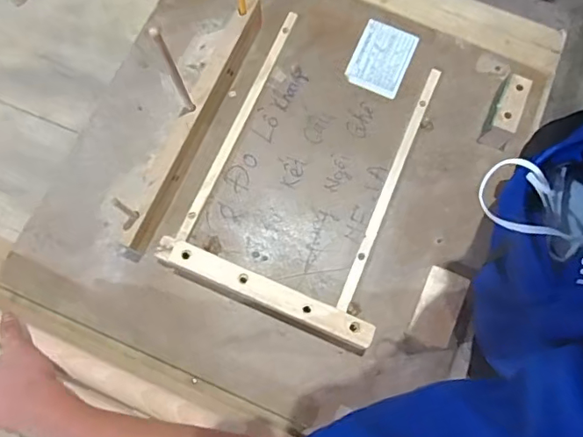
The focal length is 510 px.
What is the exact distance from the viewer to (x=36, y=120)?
0.698 metres

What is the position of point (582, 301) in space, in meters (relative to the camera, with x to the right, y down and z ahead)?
(0.114, 0.032, 0.199)

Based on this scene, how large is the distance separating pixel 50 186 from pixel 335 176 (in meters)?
0.376

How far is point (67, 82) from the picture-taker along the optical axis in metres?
0.717

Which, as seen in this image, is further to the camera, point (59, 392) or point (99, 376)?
point (99, 376)

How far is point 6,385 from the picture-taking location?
44.6cm

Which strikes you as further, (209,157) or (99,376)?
(209,157)

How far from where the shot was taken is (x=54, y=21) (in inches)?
29.10

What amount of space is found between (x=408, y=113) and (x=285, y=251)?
0.255 m

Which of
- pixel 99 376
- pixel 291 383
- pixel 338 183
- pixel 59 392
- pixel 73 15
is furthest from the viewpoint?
pixel 73 15

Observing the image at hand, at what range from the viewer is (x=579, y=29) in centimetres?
174.6

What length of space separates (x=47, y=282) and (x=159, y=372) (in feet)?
0.589

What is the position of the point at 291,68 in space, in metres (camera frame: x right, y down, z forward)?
(0.000, -0.209, 0.712)

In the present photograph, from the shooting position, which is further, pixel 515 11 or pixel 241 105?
pixel 515 11

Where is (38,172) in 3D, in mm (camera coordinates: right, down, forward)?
(-337, -61, 680)

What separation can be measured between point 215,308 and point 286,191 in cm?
17.6

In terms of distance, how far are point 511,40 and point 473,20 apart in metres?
0.063

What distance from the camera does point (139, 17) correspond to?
739 millimetres

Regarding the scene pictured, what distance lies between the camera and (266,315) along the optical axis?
62.7cm

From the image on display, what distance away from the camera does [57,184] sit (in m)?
0.671

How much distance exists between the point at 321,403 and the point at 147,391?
0.201m

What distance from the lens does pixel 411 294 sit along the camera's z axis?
25.26 inches

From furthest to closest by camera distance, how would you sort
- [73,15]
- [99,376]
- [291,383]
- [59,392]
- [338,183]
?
[73,15] → [338,183] → [291,383] → [99,376] → [59,392]
